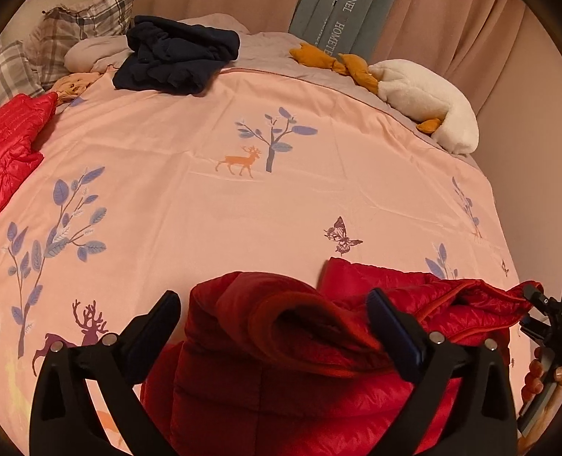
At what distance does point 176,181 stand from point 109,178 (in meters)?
0.104

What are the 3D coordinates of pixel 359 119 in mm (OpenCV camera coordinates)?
(198, -271, 492)

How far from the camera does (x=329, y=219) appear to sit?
307 mm

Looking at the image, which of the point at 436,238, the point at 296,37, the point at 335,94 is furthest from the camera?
the point at 296,37

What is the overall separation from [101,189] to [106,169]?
0.135 ft

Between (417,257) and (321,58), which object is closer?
(417,257)

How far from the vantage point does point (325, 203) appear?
1.059ft

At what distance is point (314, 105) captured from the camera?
0.478 meters

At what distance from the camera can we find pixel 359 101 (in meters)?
0.472

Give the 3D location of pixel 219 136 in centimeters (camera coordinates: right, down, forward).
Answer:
(-10.2, -15.4, 34.8)

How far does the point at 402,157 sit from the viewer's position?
1.659 feet

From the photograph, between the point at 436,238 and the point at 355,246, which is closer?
the point at 355,246

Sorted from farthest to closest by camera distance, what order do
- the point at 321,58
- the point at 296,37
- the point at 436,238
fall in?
the point at 296,37 > the point at 321,58 > the point at 436,238

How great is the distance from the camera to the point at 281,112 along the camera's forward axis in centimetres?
45.4

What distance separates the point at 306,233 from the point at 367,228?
10.4cm

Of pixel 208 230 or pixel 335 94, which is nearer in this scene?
pixel 208 230

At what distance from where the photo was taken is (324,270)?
25.8 cm

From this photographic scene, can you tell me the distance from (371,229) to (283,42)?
922 millimetres

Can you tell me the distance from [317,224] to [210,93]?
39.7 cm

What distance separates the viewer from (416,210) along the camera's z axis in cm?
38.9

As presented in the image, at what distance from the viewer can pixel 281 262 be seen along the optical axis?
0.814 feet

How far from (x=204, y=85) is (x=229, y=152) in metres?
0.227

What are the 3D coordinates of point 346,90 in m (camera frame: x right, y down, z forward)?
(0.169, -0.350, 0.482)
